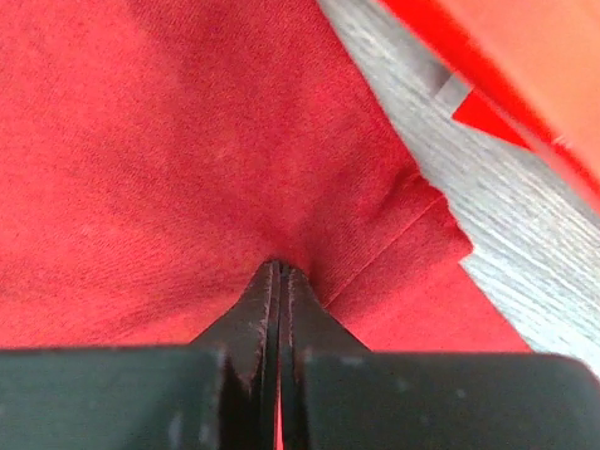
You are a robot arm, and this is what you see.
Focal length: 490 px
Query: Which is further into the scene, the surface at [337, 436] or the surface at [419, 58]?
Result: The surface at [419, 58].
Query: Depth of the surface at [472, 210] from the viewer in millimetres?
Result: 165 mm.
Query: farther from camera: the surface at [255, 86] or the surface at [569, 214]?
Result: The surface at [569, 214].
